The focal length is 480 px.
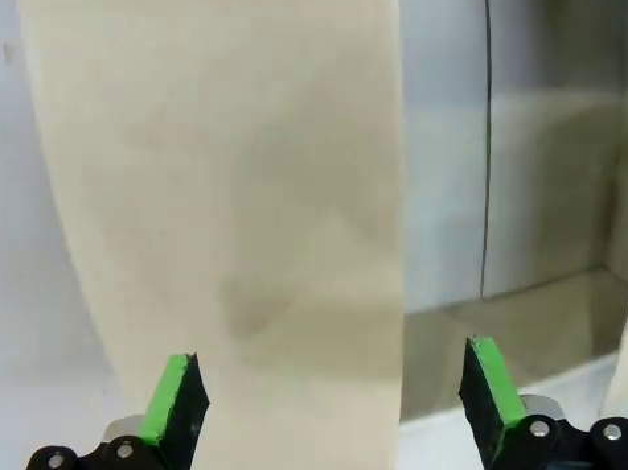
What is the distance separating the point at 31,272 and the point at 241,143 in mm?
219

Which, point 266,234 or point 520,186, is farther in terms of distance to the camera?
point 520,186

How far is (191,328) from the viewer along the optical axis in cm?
17.4

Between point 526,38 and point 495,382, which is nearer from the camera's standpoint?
point 495,382

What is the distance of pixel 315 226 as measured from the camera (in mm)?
145

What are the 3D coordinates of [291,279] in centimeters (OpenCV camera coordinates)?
(-0.7, 1.4, 15.5)

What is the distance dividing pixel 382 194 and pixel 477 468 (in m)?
0.212

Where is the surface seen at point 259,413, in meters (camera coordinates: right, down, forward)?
(-0.021, 0.073, 0.185)

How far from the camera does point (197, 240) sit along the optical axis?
0.512 feet

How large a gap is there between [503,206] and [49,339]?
33.1cm

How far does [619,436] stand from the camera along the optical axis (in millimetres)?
85

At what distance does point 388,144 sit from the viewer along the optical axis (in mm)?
129

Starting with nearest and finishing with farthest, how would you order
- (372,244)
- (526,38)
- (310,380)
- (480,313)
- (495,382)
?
(495,382)
(372,244)
(310,380)
(526,38)
(480,313)

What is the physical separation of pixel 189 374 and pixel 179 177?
0.061 meters

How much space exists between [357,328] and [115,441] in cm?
8.7

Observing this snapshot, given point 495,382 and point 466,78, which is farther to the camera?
point 466,78

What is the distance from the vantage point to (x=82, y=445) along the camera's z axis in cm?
34.7

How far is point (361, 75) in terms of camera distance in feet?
0.401

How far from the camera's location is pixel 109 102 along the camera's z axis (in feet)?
0.460

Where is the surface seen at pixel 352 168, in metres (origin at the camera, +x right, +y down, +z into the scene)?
(0.011, -0.019, 0.134)

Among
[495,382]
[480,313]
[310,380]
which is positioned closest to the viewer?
[495,382]

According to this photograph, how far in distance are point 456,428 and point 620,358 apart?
0.099 m

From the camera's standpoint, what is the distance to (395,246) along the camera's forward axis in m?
0.141
